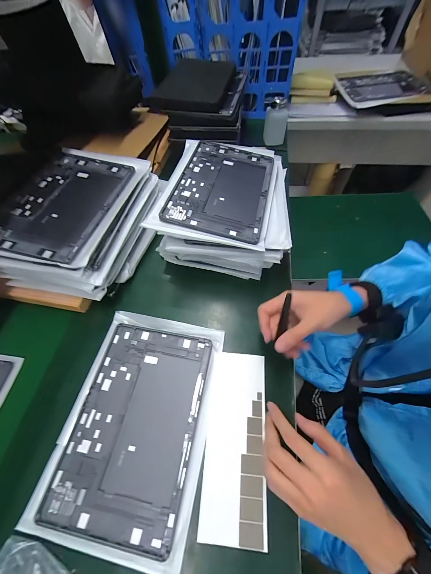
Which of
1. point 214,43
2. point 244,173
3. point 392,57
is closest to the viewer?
point 244,173

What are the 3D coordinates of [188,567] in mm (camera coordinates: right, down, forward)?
(-29, 311, 254)

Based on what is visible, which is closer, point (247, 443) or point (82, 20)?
point (247, 443)

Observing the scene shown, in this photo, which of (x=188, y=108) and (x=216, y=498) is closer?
(x=216, y=498)

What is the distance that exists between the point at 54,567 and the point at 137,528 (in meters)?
0.09

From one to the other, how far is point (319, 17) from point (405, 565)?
2.01 m

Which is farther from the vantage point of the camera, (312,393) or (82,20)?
(82,20)

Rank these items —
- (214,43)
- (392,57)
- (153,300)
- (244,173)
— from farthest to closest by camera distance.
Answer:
(392,57)
(214,43)
(244,173)
(153,300)

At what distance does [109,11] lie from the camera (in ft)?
1.97

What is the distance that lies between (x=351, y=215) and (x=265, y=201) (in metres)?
0.63

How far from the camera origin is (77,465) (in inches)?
11.82

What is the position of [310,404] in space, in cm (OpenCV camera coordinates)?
(19.1, 23.8, 46.3)

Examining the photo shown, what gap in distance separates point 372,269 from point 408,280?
0.171 ft

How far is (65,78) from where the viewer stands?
0.83m

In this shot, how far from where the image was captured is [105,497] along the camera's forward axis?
28.4 cm

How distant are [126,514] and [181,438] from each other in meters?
0.10

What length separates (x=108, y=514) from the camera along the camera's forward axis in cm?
27.5

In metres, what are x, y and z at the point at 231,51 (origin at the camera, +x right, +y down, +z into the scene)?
(0.045, -0.678, 0.659)

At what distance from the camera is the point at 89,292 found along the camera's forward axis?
373mm

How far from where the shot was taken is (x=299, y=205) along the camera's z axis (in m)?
0.91

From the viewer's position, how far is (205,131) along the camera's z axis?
21.09 inches

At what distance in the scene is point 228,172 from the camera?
0.47m

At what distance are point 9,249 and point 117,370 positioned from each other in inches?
9.78
